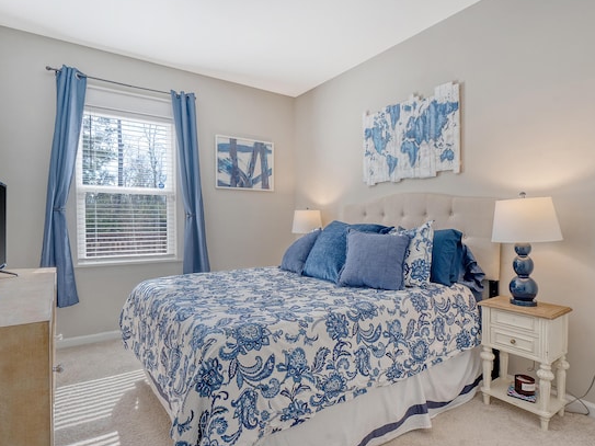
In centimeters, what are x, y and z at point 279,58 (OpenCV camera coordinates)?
(-17, -160, 347)

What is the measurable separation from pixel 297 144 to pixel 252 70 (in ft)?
3.60

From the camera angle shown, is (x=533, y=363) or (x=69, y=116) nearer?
(x=533, y=363)

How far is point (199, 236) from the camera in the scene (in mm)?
3731

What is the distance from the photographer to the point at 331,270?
2.54m

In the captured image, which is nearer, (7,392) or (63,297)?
(7,392)

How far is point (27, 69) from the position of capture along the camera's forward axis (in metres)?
3.08

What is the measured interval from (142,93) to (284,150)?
1.71 meters

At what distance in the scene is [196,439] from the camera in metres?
1.27

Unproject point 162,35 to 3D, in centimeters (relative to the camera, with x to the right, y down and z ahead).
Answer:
(-115, -160, 308)

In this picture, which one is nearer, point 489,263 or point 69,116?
point 489,263

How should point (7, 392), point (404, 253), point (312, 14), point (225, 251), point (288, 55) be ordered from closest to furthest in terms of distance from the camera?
point (7, 392), point (404, 253), point (312, 14), point (288, 55), point (225, 251)

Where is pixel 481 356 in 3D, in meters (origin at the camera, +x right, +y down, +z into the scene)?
(1.13, 0.82, 2.14)

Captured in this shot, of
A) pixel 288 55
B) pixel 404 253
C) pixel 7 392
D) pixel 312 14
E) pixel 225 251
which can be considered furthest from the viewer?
pixel 225 251

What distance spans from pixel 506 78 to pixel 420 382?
2.09 m

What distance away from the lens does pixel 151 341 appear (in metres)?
1.94

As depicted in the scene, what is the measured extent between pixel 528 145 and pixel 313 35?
190 cm

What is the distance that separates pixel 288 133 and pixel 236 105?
0.76 metres

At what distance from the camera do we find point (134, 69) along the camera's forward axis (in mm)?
3529

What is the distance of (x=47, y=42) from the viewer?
3152 millimetres

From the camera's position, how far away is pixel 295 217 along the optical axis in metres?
4.00

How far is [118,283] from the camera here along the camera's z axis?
3.47 meters

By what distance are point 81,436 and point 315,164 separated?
10.8 feet
